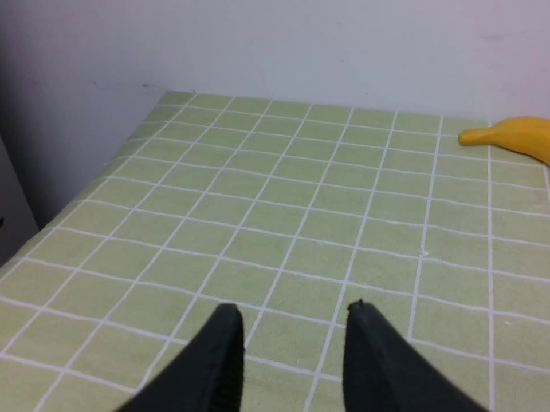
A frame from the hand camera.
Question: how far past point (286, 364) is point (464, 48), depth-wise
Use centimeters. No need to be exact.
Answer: 22 centimetres

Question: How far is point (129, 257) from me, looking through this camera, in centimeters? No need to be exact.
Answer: 38 centimetres

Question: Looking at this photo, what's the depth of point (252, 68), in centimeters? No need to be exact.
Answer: 59 centimetres

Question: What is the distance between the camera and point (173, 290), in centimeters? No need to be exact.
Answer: 35 centimetres

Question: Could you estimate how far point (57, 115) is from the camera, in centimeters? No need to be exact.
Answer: 71 centimetres

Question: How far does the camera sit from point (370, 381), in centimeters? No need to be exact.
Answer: 9 centimetres

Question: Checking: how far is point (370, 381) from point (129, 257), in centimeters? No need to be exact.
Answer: 32 centimetres

